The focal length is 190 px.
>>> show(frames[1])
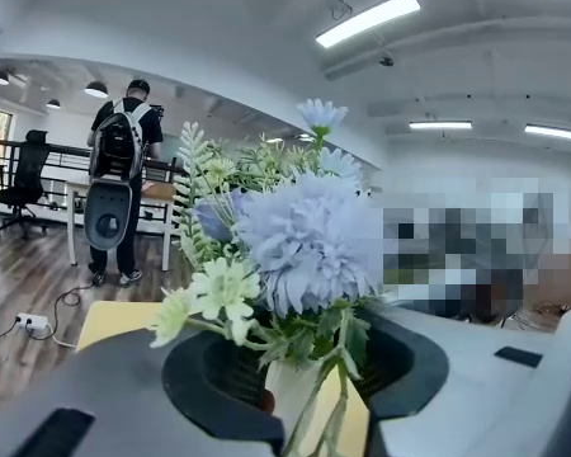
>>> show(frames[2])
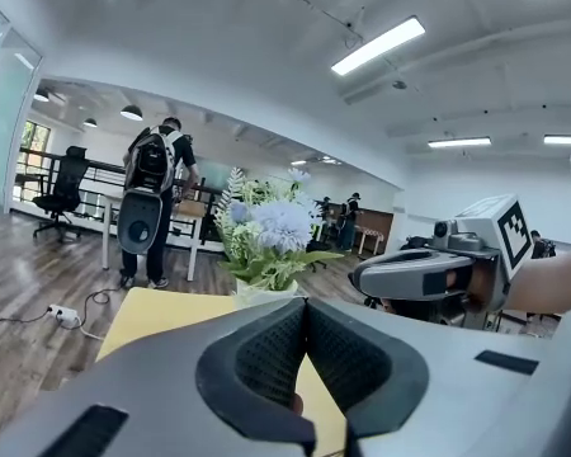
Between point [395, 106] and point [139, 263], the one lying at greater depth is point [395, 106].
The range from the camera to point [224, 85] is 2.68 meters.
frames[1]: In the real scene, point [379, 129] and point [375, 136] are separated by 0.35 meters, point to point.
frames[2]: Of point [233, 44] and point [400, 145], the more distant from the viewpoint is point [400, 145].
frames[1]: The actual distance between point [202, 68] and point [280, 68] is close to 1.46 meters.
